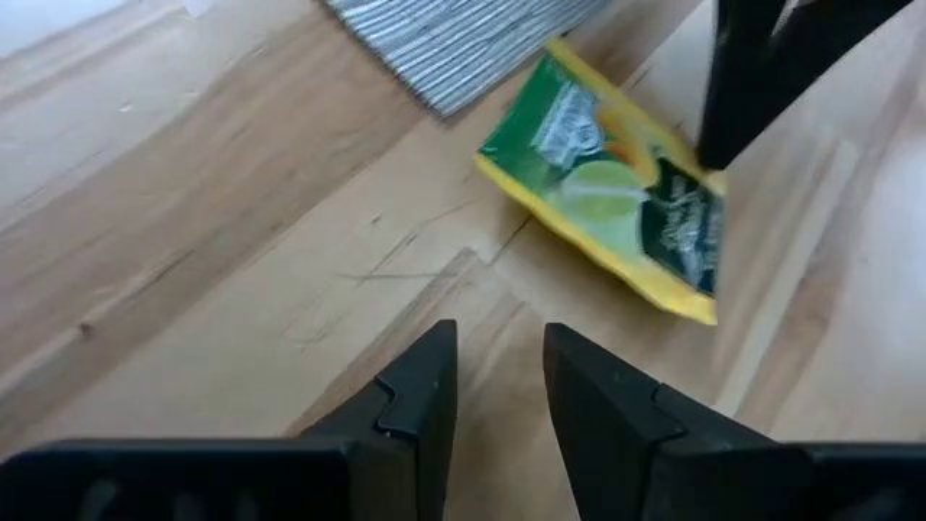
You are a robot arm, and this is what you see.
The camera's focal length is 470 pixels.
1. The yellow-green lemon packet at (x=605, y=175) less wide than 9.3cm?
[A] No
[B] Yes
B
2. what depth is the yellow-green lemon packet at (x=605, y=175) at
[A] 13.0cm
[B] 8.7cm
A
